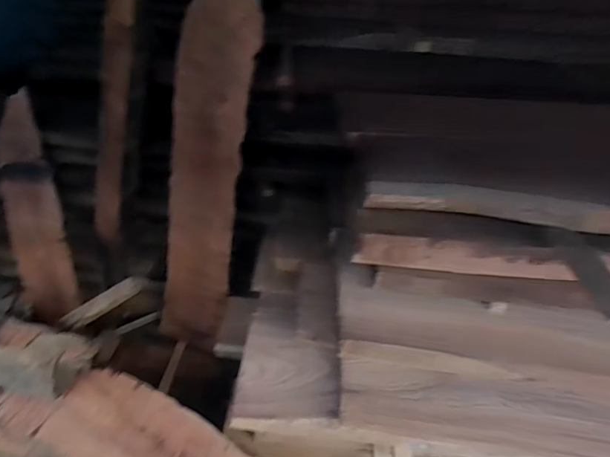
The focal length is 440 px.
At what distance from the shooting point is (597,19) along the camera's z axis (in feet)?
3.63

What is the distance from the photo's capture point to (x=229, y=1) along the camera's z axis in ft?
3.33

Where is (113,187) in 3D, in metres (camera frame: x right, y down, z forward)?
(-0.549, -0.117, 1.216)

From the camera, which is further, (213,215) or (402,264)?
(213,215)

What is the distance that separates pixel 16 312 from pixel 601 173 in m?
1.20

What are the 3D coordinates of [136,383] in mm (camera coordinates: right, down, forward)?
(-353, 325, 877)

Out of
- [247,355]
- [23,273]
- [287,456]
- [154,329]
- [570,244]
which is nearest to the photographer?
[570,244]

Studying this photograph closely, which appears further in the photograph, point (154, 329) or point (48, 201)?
point (154, 329)

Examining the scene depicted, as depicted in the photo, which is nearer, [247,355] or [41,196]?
[247,355]

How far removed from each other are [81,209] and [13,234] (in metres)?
0.22

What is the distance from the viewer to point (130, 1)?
3.398 ft

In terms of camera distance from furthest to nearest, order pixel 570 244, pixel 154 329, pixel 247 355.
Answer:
pixel 154 329 > pixel 247 355 > pixel 570 244

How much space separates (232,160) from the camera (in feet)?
3.79

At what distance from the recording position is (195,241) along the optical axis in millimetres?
1274

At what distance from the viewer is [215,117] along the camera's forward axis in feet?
3.63

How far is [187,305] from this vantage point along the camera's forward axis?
1373 mm

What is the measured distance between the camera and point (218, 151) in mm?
1153

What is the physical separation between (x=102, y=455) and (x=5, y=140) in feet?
3.22

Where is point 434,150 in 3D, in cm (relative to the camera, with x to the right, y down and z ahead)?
(28.3, -17.2, 103.3)

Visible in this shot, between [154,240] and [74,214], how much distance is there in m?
0.32

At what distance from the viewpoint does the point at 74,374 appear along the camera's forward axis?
822 millimetres

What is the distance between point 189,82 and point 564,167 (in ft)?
2.76

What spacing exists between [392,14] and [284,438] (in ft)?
3.40
